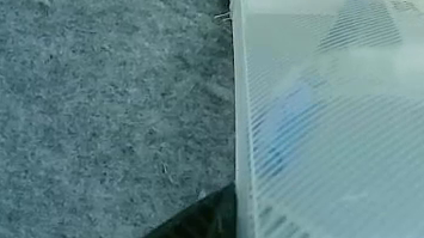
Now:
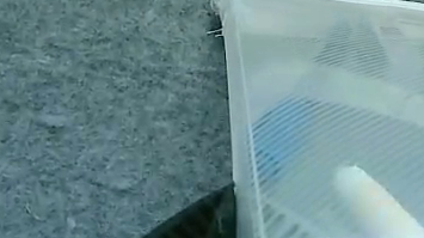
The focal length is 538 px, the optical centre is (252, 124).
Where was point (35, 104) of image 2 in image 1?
[205, 69]
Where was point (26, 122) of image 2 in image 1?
[191, 84]
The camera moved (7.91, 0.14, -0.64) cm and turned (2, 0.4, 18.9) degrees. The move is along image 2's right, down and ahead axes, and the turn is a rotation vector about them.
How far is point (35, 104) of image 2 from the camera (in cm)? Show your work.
Match in image 1: (205, 69)
Lens distortion: small
With the camera's turn undone = (205, 69) rotated by (-2, -0.4, -18.9) degrees = (189, 106)
Shift in x = 189 − 35 = 154 px
Pixels from centre = 189 − 252 = -63 px
Depth = (focal length × move right − pixels from centre × move ahead) ÷ shift = (538 × 7.91 − (-63) × (-0.64)) ÷ 154 = (4255.58 − 40.32) ÷ 154 = 4215.26 ÷ 154 = 27.4 cm
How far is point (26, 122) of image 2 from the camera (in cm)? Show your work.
Match in image 1: (191, 84)
Lens distortion: small
With the camera's turn undone = (191, 84) rotated by (-2, -0.4, -18.9) degrees = (181, 125)
Shift in x = 181 − 26 = 155 px
Pixels from centre = 181 − 252 = -71 px
Depth = (focal length × move right − pixels from centre × move ahead) ÷ shift = (538 × 7.91 − (-71) × (-0.64)) ÷ 155 = (4255.58 − 45.44) ÷ 155 = 4210.14 ÷ 155 = 27.2 cm
